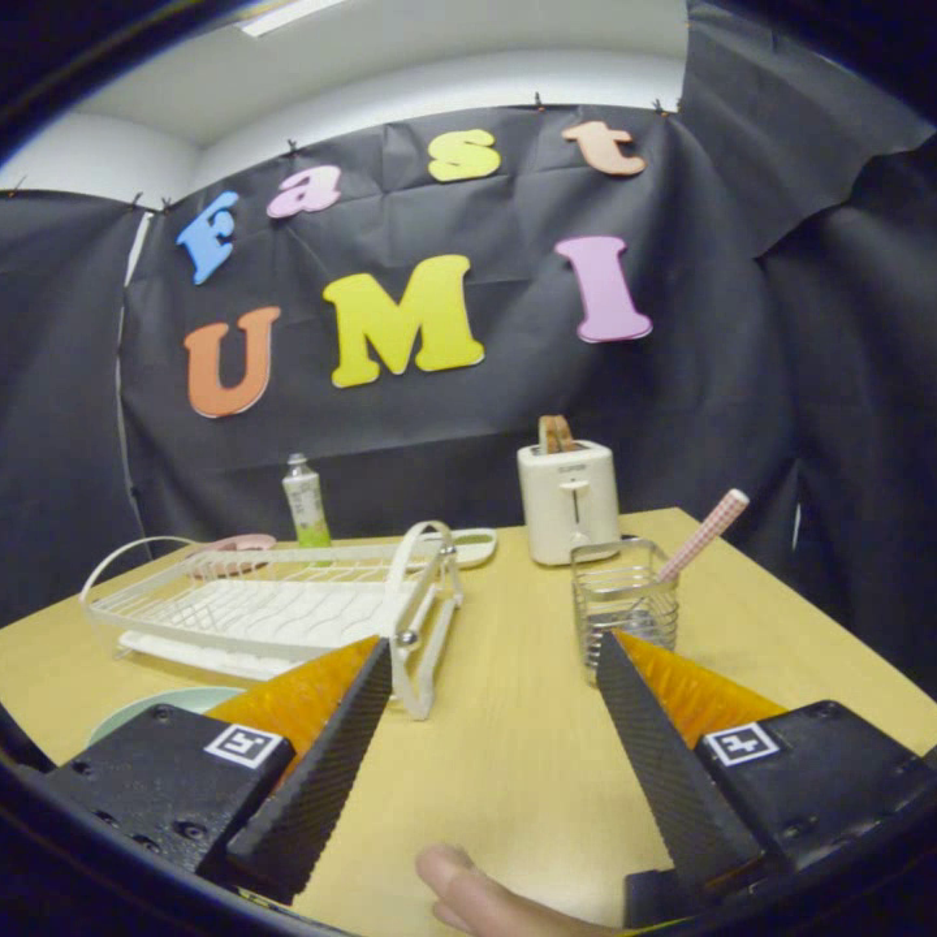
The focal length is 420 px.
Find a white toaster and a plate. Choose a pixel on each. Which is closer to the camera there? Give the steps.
White toaster: at (570, 502), depth ~ 52.6 cm
Plate: at (201, 698), depth ~ 22.4 cm
Comparison: 22.4 < 52.6
Closer: plate
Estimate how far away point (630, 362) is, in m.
0.84
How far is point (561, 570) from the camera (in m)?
0.55
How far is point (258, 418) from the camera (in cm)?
88.2
